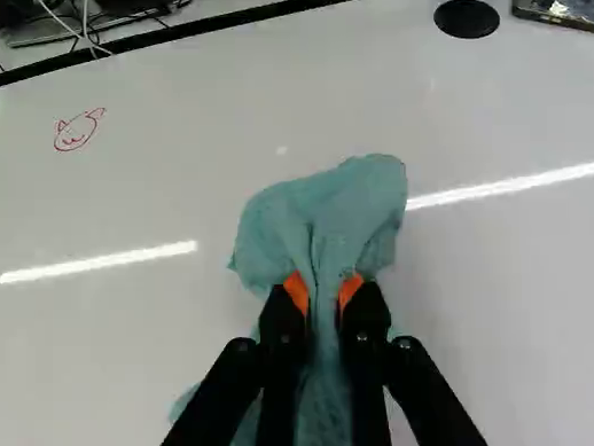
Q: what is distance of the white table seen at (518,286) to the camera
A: Roughly 23.1 cm.
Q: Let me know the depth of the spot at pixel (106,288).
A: Roughly 29.9 cm.
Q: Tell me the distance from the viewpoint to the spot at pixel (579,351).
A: Roughly 20.3 cm.
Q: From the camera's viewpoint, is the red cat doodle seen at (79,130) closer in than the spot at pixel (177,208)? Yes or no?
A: No.
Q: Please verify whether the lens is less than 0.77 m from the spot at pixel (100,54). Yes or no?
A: Yes.
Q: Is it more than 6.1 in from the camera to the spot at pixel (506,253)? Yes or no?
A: Yes.
